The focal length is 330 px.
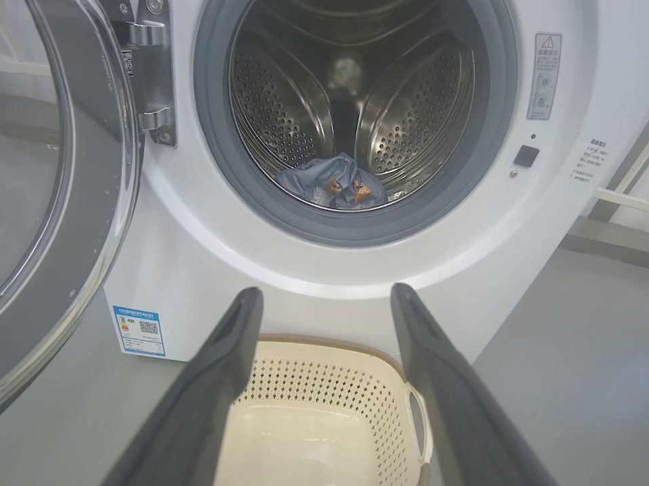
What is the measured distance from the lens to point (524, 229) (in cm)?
38.2

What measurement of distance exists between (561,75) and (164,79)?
374 mm

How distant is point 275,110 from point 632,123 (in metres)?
0.51

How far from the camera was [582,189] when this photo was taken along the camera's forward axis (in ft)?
1.15

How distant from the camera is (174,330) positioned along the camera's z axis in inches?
19.54

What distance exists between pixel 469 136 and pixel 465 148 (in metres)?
0.01

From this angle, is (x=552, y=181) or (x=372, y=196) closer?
(x=552, y=181)

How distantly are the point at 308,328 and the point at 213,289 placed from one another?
0.477 feet

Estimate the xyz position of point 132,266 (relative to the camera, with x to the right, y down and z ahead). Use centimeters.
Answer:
(-24.7, 3.1, 43.0)

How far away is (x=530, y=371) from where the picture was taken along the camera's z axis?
0.69m

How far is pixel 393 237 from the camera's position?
417 millimetres

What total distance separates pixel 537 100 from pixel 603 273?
1.18 meters

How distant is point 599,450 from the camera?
564 mm

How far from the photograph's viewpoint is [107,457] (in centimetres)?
42.9

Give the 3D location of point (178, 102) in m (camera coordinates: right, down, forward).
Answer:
(-0.143, -0.138, 0.323)

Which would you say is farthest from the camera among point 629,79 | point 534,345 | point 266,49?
point 534,345

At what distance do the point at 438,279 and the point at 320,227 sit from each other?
0.17 metres

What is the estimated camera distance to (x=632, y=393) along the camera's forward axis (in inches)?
27.15

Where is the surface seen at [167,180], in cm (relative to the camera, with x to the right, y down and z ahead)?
(-17.5, -6.9, 37.0)

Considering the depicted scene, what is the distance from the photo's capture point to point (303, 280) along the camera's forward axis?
454mm

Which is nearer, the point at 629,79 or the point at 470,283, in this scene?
the point at 629,79

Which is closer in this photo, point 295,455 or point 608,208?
point 295,455

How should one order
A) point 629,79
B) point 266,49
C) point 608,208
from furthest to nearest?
point 608,208, point 266,49, point 629,79
